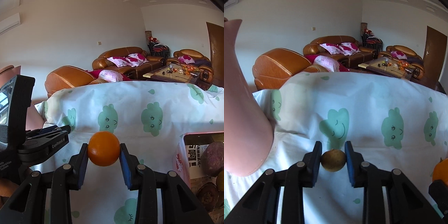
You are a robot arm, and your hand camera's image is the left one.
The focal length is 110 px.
What is the distance between the pink-rimmed box at (183, 155) and the spot at pixel (133, 48), measured point to point? About 3.49 metres.
how much behind the coffee table at (171, 75) is the spot at pixel (87, 66) About 0.99 metres.
The pink-rimmed box at (183, 155) — depth? About 0.10 metres.
is the spot at pixel (26, 62) closer than 0.59 metres to the camera No.
